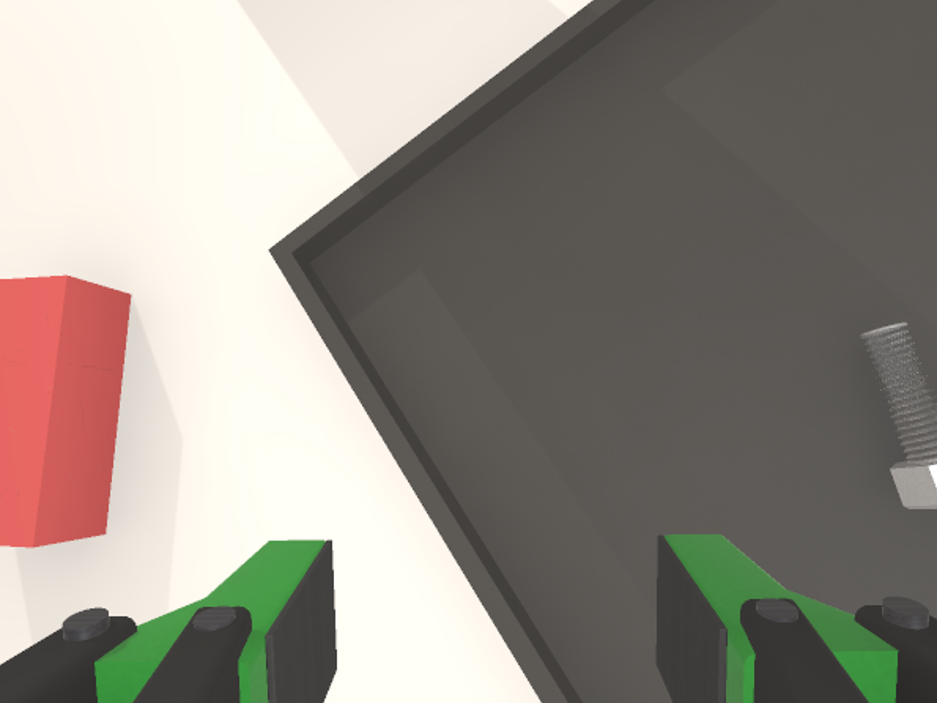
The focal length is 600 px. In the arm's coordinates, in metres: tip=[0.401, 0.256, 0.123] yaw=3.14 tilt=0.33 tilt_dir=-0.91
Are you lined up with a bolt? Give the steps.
Bolt: pixel (923, 435)
Where the gripper would land: (541, 544)
Gap right in the picture ≈ 0.087 m
Gap up in the picture ≈ 0.027 m
Picture right, in the arm's axes = (cos(yaw), sin(yaw)) = (cos(3.14), sin(3.14)) = (-1.000, 0.002)
Picture up, in the arm's axes = (-sin(yaw), cos(yaw)) = (-0.002, -1.000)
Move = gap right * picture right + gap up * picture up = 0.087 * (-1.000, 0.002) + 0.027 * (-0.002, -1.000) = (-0.087, -0.027) m
Goal = tip + move = (0.401, 0.256) + (-0.087, -0.027) = (0.314, 0.229) m
Distance to move = sqrt((-0.087)^2 + (-0.027)^2) = 0.091 m
Lined up (within 0.02 m)? 0.091 >= 0.02, so no
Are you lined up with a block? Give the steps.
Block: pixel (52, 407)
Where the gripper would land: (541, 544)
Gap right in the picture ≈ -0.136 m
Gap up in the picture ≈ 0.038 m
Picture right, in the arm's axes = (cos(yaw), sin(yaw)) = (cos(3.14), sin(3.14)) = (-1.000, 0.002)
Picture up, in the arm's axes = (-sin(yaw), cos(yaw)) = (-0.002, -1.000)
Move = gap right * picture right + gap up * picture up = -0.136 * (-1.000, 0.002) + 0.038 * (-0.002, -1.000) = (0.136, -0.038) m
Goal = tip + move = (0.401, 0.256) + (0.136, -0.038) = (0.537, 0.218) m
Distance to move = sqrt(0.136^2 + (-0.038)^2) = 0.141 m
Lined up (within 0.02 m)? 0.141 >= 0.02, so no
